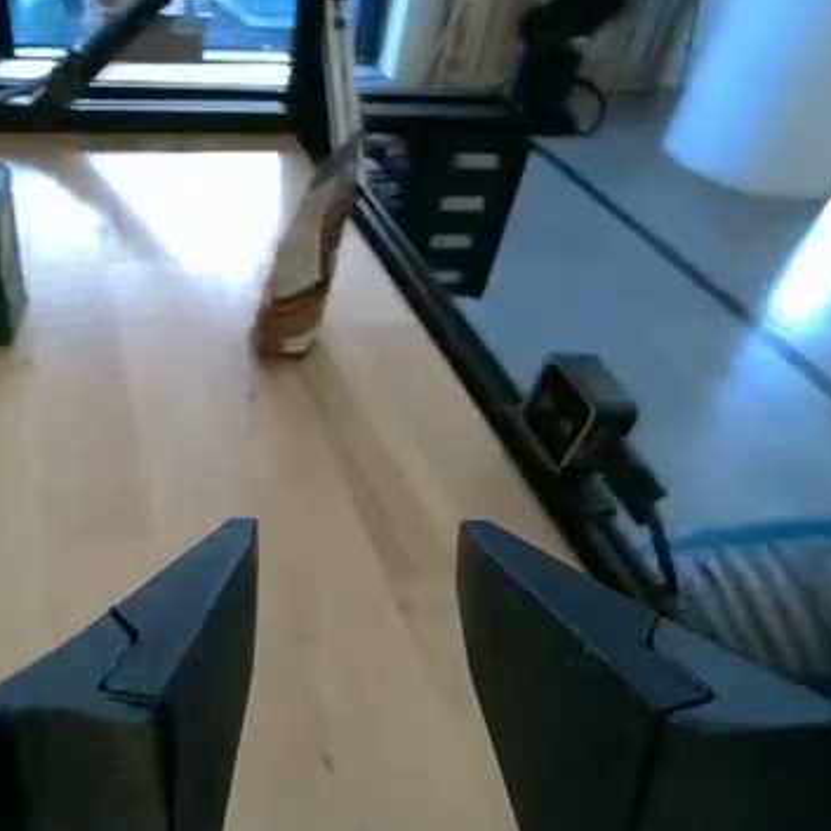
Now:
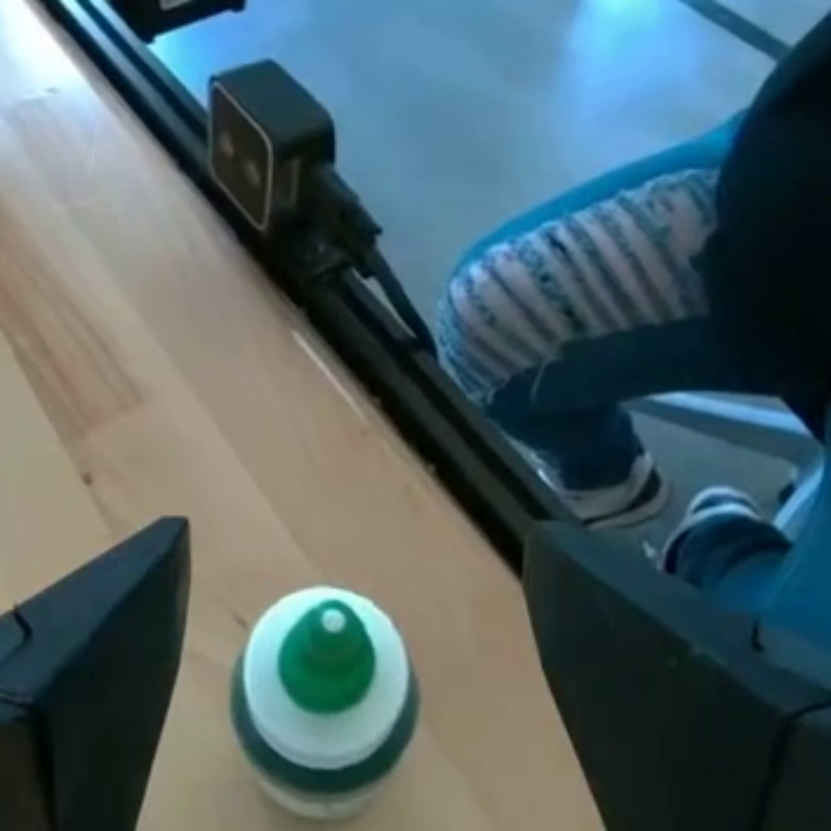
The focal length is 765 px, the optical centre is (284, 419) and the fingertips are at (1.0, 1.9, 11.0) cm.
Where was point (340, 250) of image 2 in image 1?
[616, 500]
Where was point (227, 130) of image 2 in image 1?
[550, 392]
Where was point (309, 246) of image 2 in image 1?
[589, 490]
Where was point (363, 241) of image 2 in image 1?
[648, 498]
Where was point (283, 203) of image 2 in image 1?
[578, 454]
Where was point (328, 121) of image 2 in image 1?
[634, 408]
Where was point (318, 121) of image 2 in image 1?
[629, 406]
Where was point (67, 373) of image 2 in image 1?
[392, 527]
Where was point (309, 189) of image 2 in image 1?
[606, 450]
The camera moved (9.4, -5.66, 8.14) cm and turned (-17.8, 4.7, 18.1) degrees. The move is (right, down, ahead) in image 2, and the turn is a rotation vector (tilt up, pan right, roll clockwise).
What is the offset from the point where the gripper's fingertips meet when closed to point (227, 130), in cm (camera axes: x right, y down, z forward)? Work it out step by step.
In image 1: (550, 392)
Lens distortion: small
Without the rotation = (550, 392) rotated by (17.8, -4.7, -18.1) degrees = (438, 72)
Shift in x = 438 - 227 = 211 px
Pixels from centre = 438 - 284 = 154 px
Depth = (focal length * move right - pixels from centre * move ahead) / shift = (765 * 9.4 - 154 * 8.14) / 211 = (7191 - 1253.56) / 211 = 5937.44 / 211 = 28.1 cm
Right of the camera = (x - centre x) * depth / focal length = (227 - 284) * 28.1 / 765 = -2.1 cm
Down from the camera = (y - centre y) * depth / focal length = (130 - 419) * 28.1 / 765 = -10.6 cm
Offset = (right, down, depth) - fingertips = (-2.1, -10.6, 28.1) - (1.0, 1.9, 11.0) = (-3.1, -12.5, 17.1) cm
Between the fingers? no
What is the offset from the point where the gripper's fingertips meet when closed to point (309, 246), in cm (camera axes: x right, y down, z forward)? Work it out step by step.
In image 1: (589, 490)
Lens distortion: small
Without the rotation = (589, 490) rotated by (17.8, -4.7, -18.1) degrees = (498, 164)
Shift in x = 498 - 309 = 189 px
Pixels from centre = 498 - 284 = 214 px
Depth = (focal length * move right - pixels from centre * move ahead) / shift = (765 * 9.4 - 214 * 8.14) / 189 = (7191 - 1741.96) / 189 = 5449.04 / 189 = 28.8 cm
Right of the camera = (x - centre x) * depth / focal length = (309 - 284) * 28.8 / 765 = 0.9 cm
Down from the camera = (y - centre y) * depth / focal length = (246 - 419) * 28.8 / 765 = -6.5 cm
Offset = (right, down, depth) - fingertips = (0.9, -6.5, 28.8) - (1.0, 1.9, 11.0) = (-0.1, -8.4, 17.8) cm
Between the fingers? no
